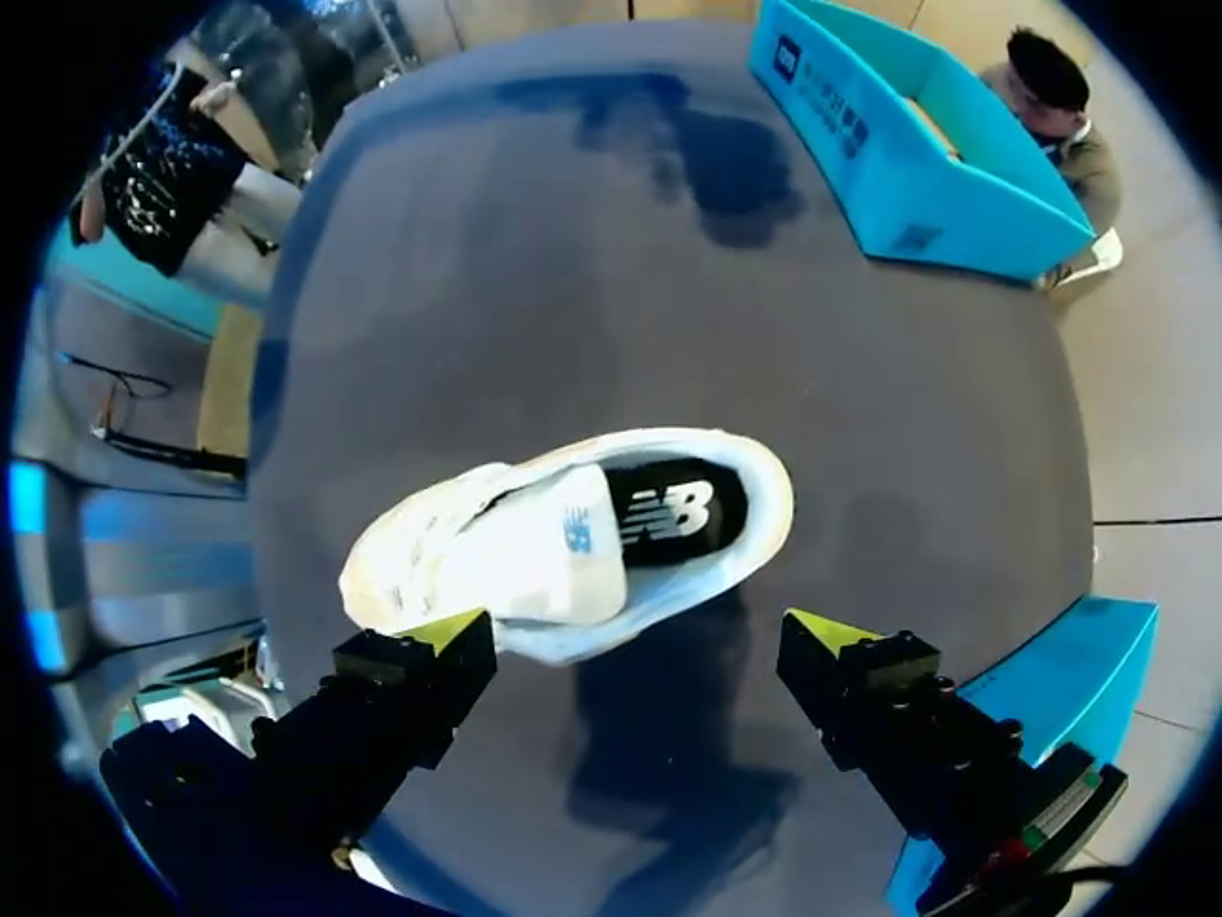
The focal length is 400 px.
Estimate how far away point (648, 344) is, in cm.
27.7
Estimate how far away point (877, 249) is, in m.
0.27
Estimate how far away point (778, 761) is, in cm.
24.5
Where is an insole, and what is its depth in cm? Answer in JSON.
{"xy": [680, 507], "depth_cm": 22.4}
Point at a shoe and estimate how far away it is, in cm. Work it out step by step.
Location: (587, 543)
Endpoints: (545, 456), (595, 654)
Apparent size = √((595 - 545)² + (654 - 456)²) = 204 px
True size ≈ 9.2 cm
Distance = focal length · true size / apparent size = 400 · 9.2 / 204 = 18.0 cm
